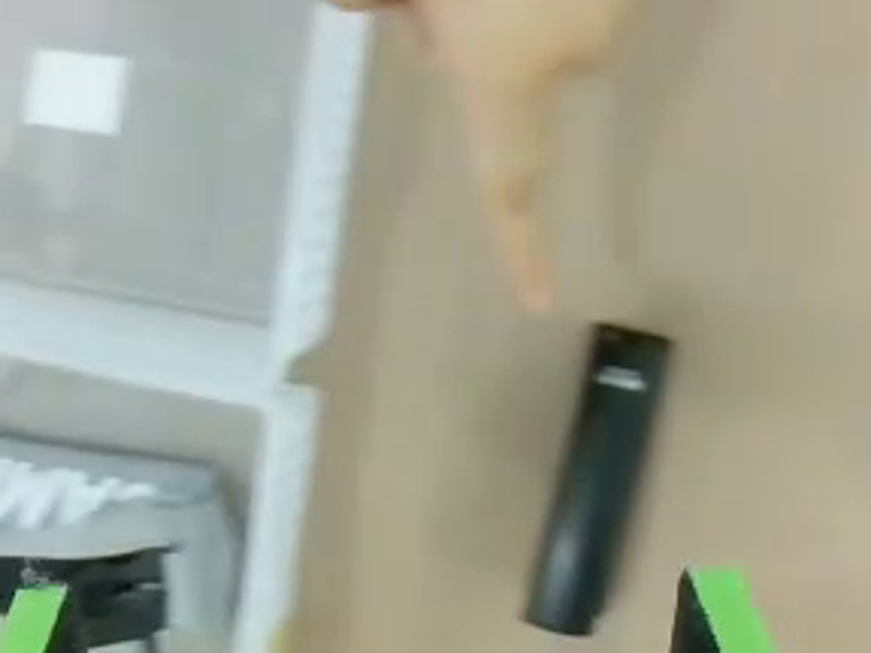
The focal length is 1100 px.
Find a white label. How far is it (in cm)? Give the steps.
Position in the image: (77, 89)
Opposite edges: (71, 128), (80, 53)
Size in the image = sqrt((80 - 71)^2 + (128 - 53)^2) = 76 px
Physical size: about 3.5 cm
Distance = focal length * physical size / size in the image = 1100 * 3.5 / 76 = 50.7 cm
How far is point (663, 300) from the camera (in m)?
0.422
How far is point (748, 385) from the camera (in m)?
0.414
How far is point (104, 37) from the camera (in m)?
0.485
